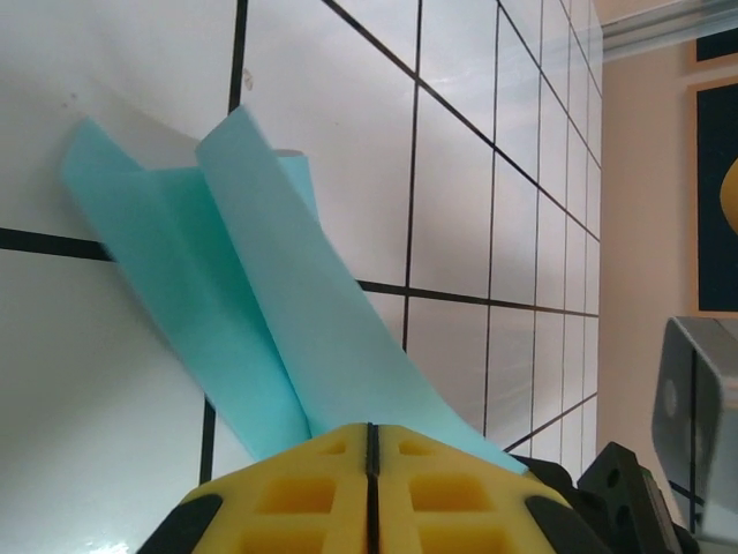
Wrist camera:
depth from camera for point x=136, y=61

10.7cm

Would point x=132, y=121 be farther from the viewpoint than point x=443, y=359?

no

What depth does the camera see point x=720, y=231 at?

60.3cm

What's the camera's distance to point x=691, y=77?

63.8cm

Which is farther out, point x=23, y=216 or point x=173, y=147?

point x=173, y=147

